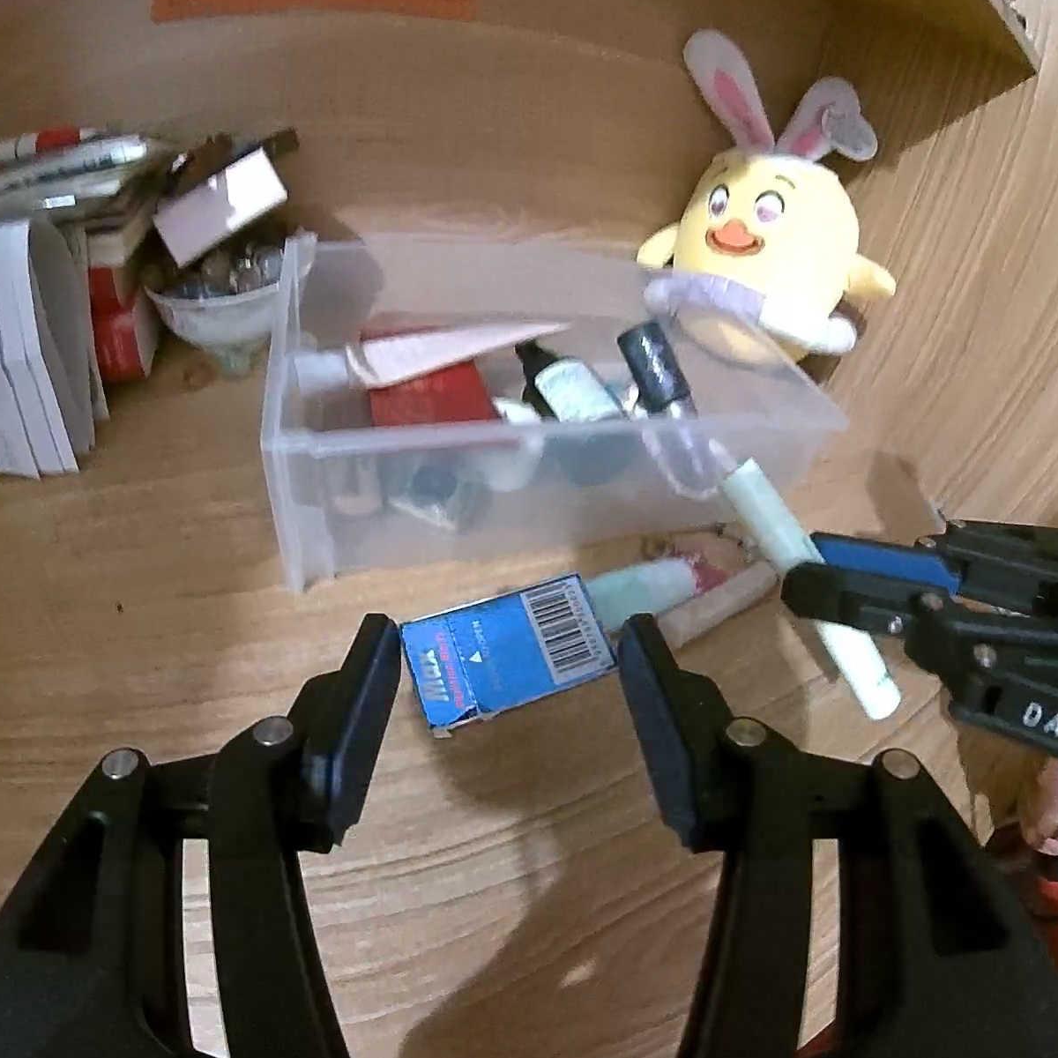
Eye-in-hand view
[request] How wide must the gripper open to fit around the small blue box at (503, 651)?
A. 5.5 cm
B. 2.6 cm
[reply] B
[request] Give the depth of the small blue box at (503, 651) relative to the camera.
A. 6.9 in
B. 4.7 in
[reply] B
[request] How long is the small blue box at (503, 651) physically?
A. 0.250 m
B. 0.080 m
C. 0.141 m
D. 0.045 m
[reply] D
